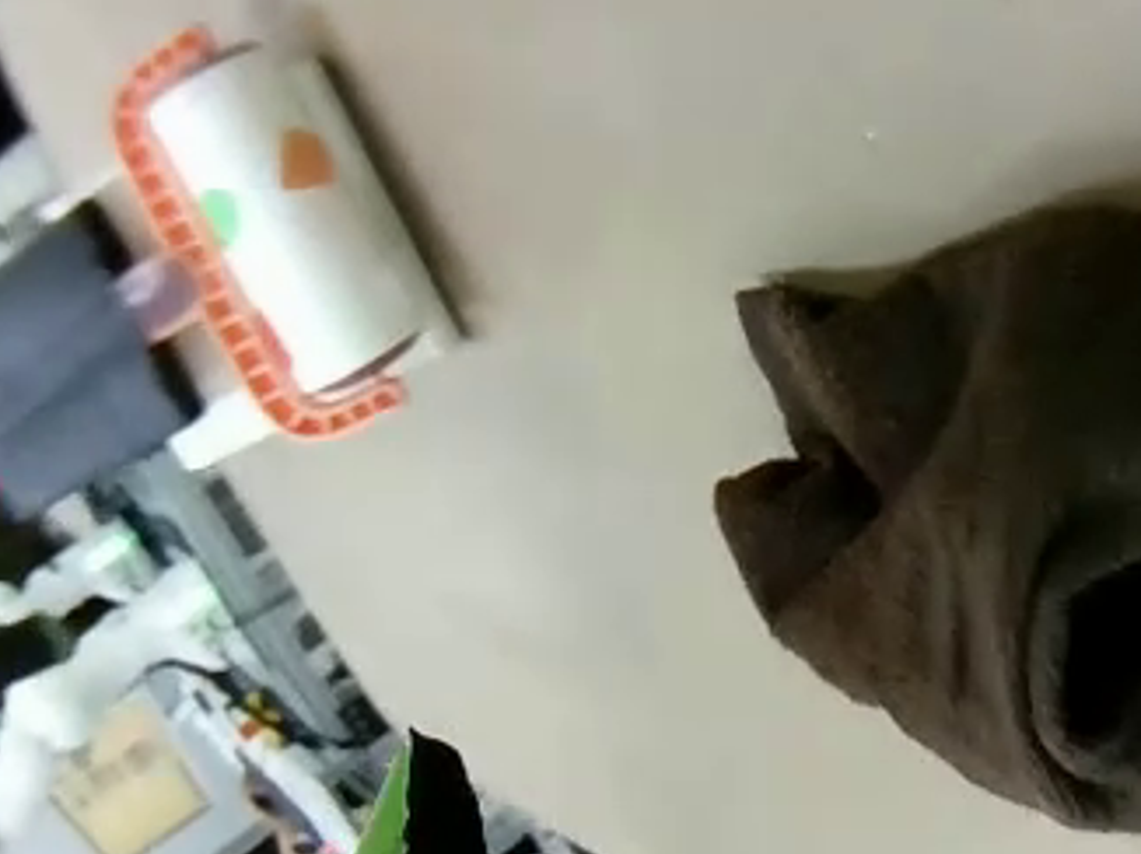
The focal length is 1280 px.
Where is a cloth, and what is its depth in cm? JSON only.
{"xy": [1030, 502], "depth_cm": 19.6}
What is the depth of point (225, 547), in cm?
199.7
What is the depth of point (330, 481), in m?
0.64
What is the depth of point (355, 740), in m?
2.14
